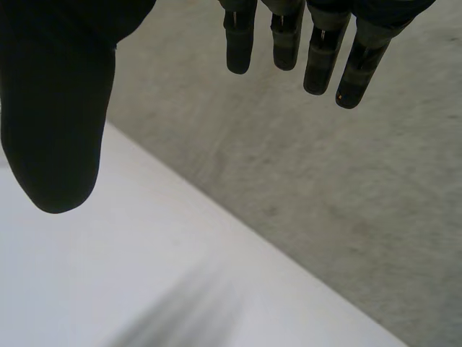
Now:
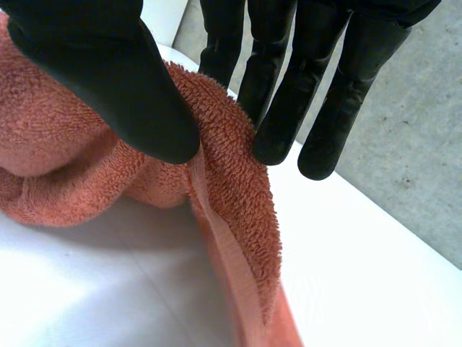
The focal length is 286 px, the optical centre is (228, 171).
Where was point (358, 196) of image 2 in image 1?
[235, 226]
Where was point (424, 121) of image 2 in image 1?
[280, 160]
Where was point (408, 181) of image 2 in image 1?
[273, 209]
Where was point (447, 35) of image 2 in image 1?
[287, 95]
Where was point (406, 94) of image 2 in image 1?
[265, 138]
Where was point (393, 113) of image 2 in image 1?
[257, 154]
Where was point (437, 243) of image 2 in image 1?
[299, 258]
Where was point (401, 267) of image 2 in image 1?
[264, 287]
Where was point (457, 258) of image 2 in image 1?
[312, 268]
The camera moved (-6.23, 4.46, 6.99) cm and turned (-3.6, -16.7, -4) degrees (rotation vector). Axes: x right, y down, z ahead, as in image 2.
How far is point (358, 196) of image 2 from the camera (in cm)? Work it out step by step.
Same point in image 1: (235, 226)
Lens distortion: small
With the camera's turn undone = (235, 226) rotated by (3.6, 16.7, 4) degrees = (317, 213)
Disparity in x = 317 - 358 = -41 px
Pixels from centre = 317 - 228 = 89 px
Depth = (focal length * move right - pixels from centre * move ahead) / disparity = (286 * (-6.23) - 89 * 6.99) / (-41) = (-1781.78 - 622.11) / (-41) = -2403.89 / (-41) = 58.6 cm
